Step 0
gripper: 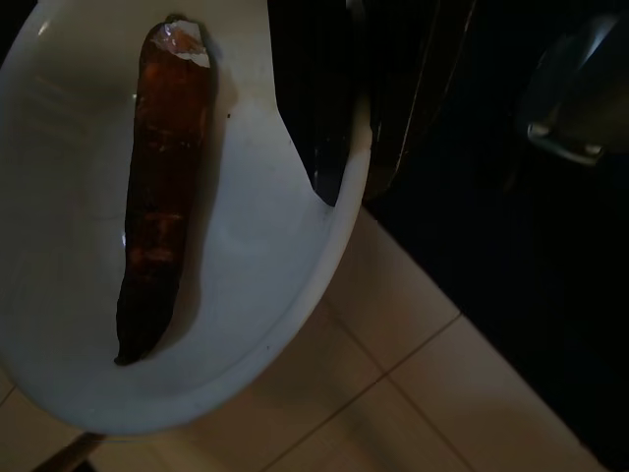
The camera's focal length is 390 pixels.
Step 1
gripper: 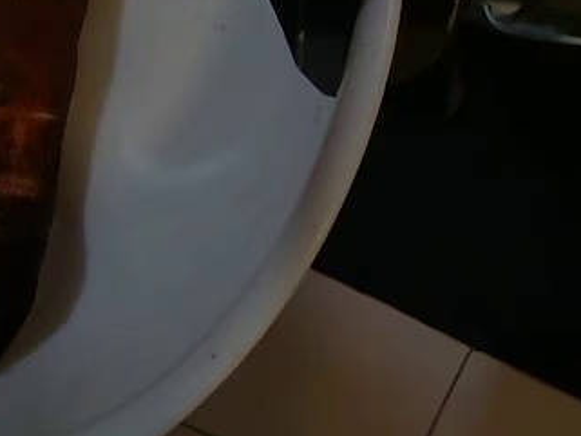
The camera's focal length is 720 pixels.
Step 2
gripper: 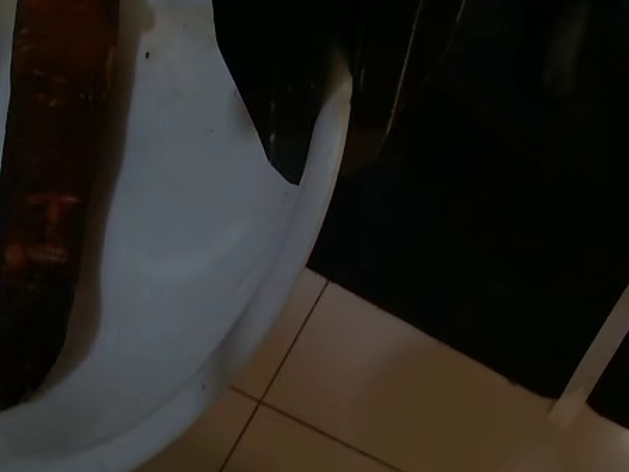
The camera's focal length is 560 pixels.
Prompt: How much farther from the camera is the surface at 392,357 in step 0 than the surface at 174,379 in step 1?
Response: 66 cm

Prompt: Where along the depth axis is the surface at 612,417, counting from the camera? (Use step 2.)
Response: 77 cm

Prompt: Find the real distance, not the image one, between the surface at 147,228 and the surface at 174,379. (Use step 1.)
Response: 5 cm

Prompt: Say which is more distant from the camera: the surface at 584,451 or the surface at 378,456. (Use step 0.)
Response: The surface at 378,456

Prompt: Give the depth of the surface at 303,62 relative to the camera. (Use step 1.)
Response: 8 cm

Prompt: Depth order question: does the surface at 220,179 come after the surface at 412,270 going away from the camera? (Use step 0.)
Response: No

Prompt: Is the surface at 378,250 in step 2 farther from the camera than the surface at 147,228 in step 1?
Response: Yes

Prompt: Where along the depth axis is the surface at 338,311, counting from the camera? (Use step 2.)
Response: 72 cm

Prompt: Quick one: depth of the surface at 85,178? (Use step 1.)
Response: 14 cm

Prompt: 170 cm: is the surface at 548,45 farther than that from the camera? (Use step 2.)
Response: No

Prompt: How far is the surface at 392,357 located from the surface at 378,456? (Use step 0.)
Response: 21 cm

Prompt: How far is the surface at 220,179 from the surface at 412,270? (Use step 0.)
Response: 62 cm

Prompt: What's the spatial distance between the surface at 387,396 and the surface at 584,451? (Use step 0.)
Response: 33 cm

